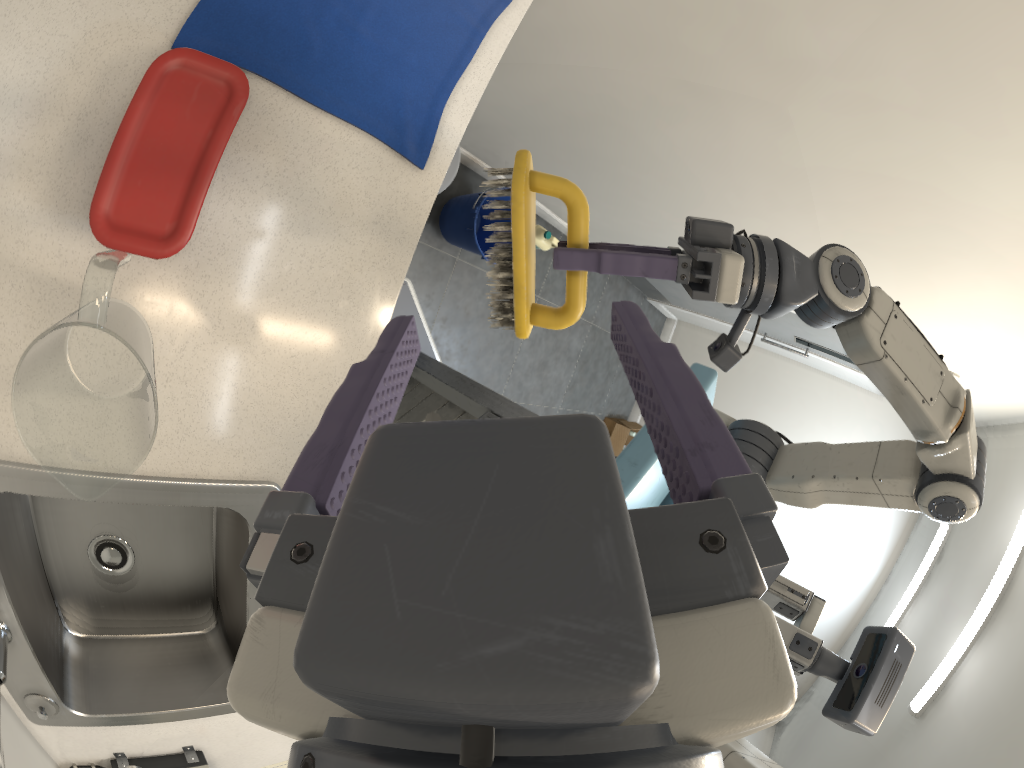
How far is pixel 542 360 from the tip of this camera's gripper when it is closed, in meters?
2.104

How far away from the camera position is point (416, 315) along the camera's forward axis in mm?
1316

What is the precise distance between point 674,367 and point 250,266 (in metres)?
0.398

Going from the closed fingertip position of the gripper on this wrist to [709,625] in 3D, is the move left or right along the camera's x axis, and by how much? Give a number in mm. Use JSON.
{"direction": "right", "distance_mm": 26}

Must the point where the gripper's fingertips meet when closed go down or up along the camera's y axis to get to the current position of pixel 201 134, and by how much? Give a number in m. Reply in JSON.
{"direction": "up", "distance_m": 0.172}

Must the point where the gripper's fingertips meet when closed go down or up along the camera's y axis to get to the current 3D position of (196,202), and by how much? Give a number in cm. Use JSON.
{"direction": "up", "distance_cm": 11.8}

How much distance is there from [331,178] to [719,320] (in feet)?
8.930

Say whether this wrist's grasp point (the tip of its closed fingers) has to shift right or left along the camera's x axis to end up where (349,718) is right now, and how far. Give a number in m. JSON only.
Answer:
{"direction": "left", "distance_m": 0.019}

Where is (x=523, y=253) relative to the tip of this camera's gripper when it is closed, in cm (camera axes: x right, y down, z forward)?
(0.8, -7.8, 14.2)

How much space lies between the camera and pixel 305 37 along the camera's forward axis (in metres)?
0.266

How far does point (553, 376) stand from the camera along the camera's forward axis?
2392mm

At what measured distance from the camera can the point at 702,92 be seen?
1.891ft

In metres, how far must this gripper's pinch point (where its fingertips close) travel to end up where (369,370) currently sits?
0.065

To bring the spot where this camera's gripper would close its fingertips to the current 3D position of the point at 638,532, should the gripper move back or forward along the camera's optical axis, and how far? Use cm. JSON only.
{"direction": "back", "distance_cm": 10.8}

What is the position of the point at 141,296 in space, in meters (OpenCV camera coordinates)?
(-0.346, -0.082, 0.264)

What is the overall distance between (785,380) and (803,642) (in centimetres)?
280.0

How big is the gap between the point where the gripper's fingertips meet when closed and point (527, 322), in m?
0.179

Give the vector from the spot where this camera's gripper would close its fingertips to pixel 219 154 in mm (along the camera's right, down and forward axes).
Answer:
(-232, -157, 62)

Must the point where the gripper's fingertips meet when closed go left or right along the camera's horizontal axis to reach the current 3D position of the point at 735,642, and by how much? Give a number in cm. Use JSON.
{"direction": "right", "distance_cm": 2.9}

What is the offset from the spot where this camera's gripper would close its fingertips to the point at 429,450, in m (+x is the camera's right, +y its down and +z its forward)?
(-0.010, 0.032, -0.120)
